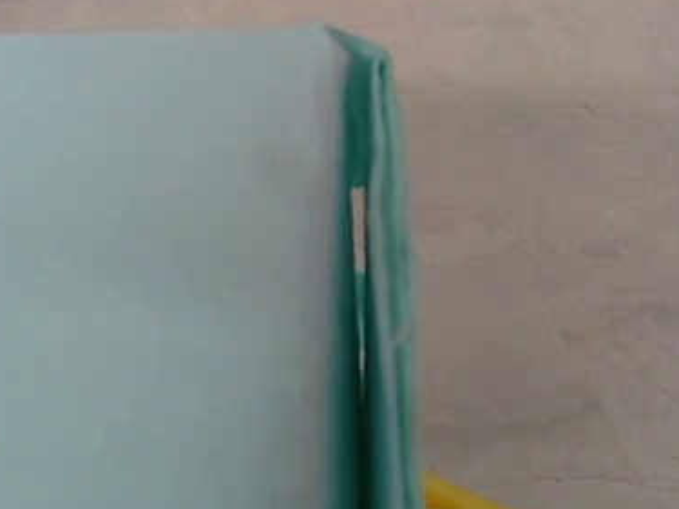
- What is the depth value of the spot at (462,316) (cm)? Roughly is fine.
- Approximately 23 centimetres.
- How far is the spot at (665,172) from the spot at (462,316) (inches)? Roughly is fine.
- Approximately 4 inches.
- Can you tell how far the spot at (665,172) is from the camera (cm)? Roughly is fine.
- Approximately 25 centimetres.
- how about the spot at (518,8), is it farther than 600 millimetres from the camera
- Nope.
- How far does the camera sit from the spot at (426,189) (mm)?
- Approximately 261 millimetres.
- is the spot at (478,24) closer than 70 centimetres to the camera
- Yep.
